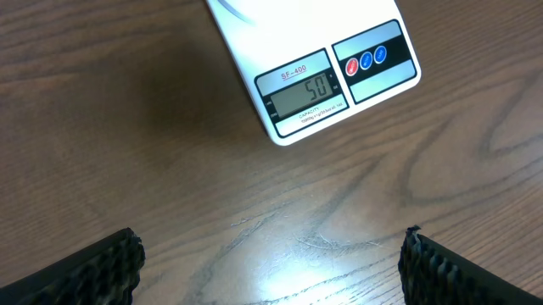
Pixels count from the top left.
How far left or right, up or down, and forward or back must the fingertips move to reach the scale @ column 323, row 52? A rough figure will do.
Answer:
Right 0.04 m / up 0.05 m / forward 0.17 m
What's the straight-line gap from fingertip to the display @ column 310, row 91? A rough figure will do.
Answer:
Roughly 0.16 m
